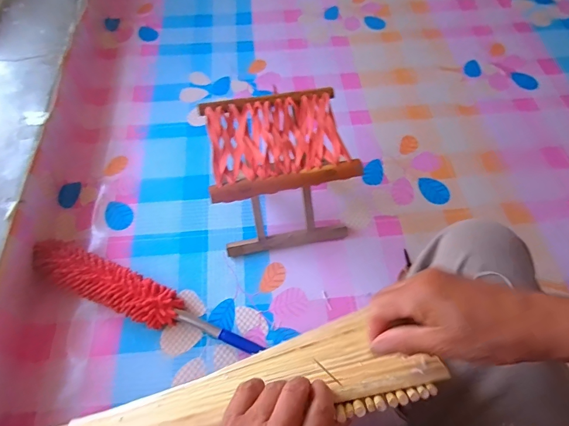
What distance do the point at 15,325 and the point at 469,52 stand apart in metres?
1.387

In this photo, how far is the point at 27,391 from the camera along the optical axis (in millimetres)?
687

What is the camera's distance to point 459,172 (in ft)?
3.255

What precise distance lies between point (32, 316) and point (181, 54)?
85.0 centimetres

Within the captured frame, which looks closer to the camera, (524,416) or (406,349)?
(406,349)

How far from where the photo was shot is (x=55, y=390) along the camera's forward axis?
0.743 metres

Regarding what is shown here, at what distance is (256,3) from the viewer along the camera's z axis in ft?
4.252

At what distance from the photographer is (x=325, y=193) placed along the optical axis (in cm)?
91.9

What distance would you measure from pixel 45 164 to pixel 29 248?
0.209 meters

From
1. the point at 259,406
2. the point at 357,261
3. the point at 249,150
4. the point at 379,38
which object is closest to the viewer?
the point at 259,406

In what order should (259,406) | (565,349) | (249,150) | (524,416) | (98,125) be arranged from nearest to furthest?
(565,349), (259,406), (524,416), (249,150), (98,125)

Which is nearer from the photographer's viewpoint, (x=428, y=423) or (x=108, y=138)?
(x=428, y=423)

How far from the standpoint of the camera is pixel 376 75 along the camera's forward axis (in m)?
1.148

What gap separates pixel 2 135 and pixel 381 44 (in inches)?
42.54

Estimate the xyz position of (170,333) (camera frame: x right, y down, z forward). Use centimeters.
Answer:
(-23.5, 24.8, 77.4)

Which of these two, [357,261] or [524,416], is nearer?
[524,416]

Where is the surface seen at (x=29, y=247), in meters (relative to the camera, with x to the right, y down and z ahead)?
(-0.520, 0.071, 0.765)

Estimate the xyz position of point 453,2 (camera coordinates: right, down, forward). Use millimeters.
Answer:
(576, -718, 1280)

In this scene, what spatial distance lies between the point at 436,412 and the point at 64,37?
1.194 metres

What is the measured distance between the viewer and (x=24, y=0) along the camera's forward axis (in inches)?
40.88

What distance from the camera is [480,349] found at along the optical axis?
238 mm

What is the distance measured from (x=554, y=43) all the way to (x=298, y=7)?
0.820 metres

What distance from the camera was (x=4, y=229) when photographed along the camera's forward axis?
729 mm
